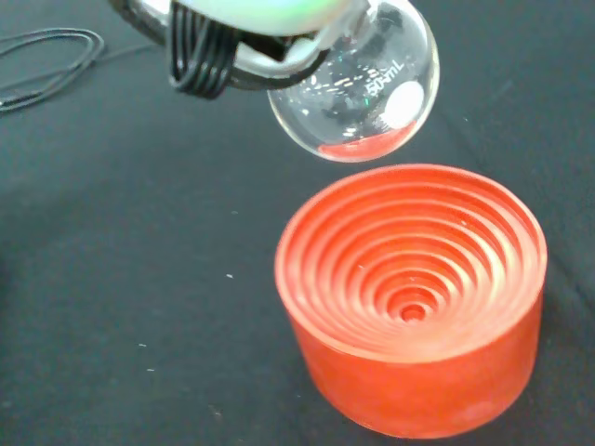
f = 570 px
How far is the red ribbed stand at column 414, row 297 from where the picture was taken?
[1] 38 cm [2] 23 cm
[2] 23 cm

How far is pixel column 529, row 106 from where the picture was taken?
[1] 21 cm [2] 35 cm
[2] 35 cm

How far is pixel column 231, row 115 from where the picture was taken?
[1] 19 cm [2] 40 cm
[2] 40 cm

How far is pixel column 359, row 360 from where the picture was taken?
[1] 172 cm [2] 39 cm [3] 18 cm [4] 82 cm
[3] 18 cm

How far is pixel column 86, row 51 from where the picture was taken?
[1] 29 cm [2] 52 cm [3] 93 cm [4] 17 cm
[2] 52 cm

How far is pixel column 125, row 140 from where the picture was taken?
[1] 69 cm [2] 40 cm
[2] 40 cm

